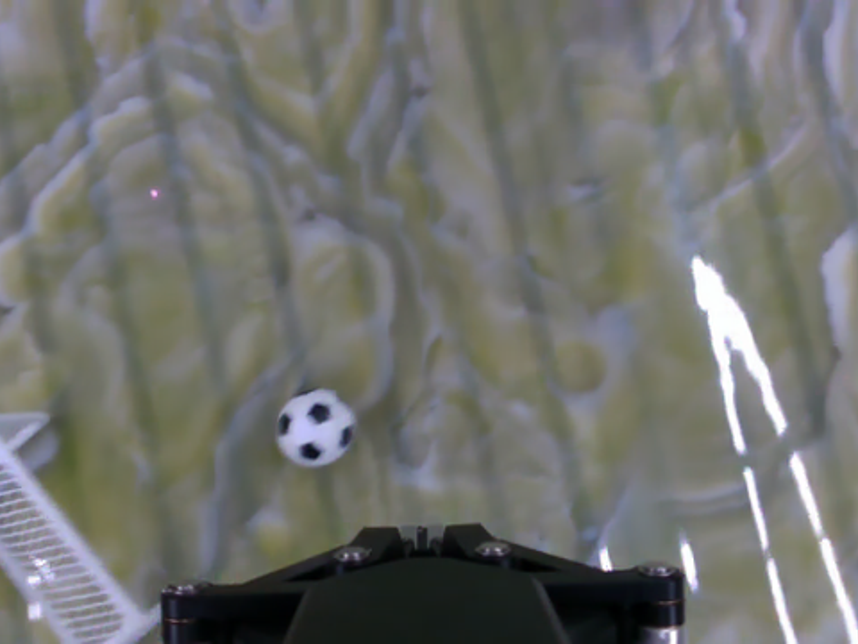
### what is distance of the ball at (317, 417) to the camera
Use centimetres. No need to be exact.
37 centimetres

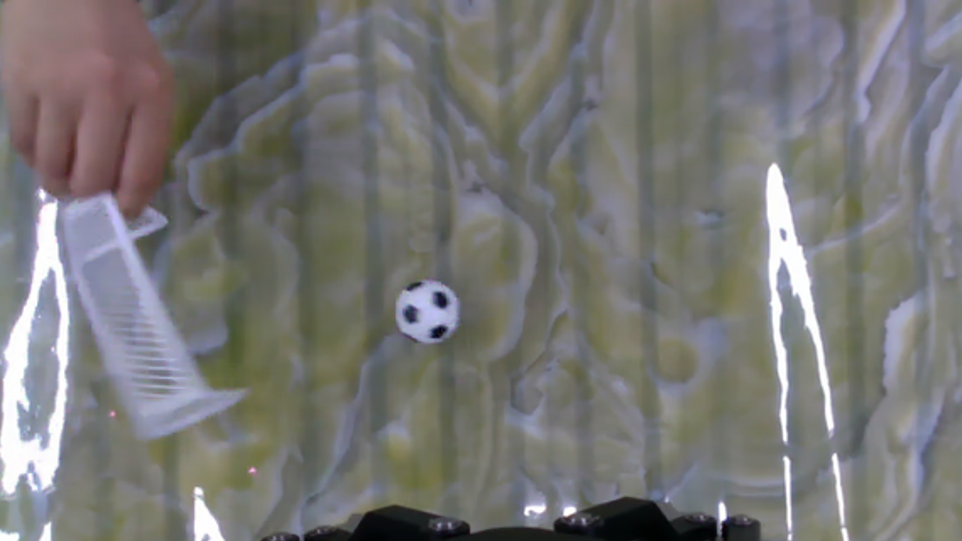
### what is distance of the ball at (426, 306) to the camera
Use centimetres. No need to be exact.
42 centimetres

